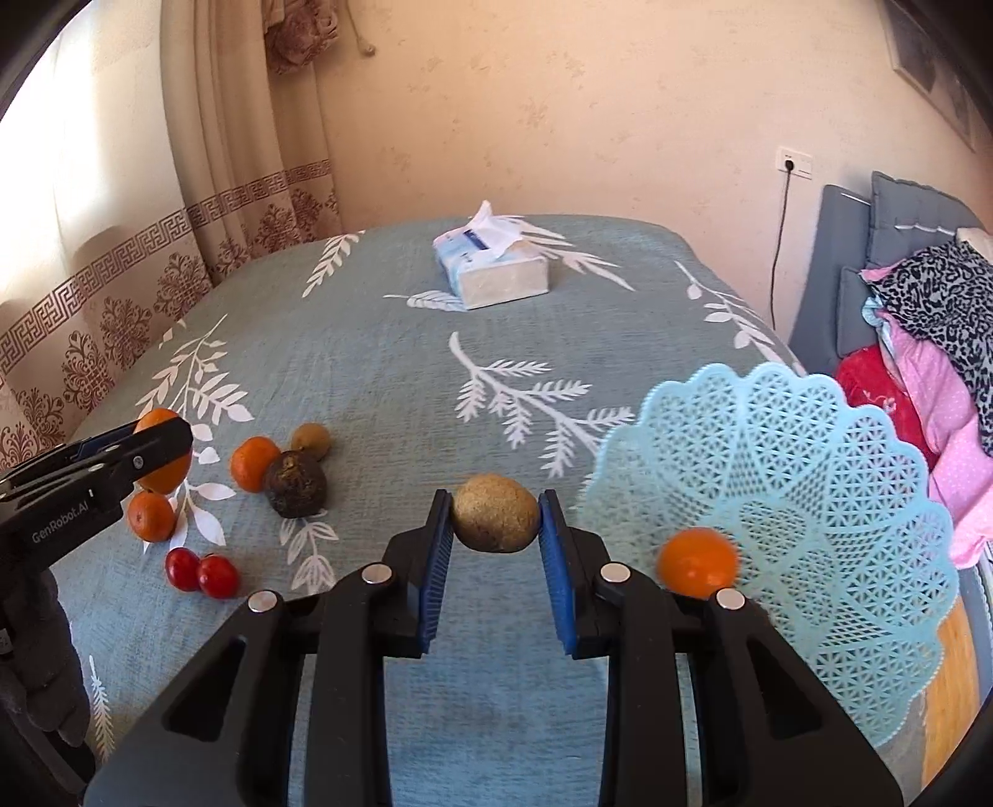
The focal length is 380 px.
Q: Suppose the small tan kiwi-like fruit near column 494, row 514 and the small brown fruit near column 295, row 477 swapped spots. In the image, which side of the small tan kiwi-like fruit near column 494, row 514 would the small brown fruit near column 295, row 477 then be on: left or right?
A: right
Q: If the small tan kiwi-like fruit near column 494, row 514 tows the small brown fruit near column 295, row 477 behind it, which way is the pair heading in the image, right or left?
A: right
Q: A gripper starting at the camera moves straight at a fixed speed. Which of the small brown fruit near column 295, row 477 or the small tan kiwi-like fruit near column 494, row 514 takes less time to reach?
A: the small tan kiwi-like fruit
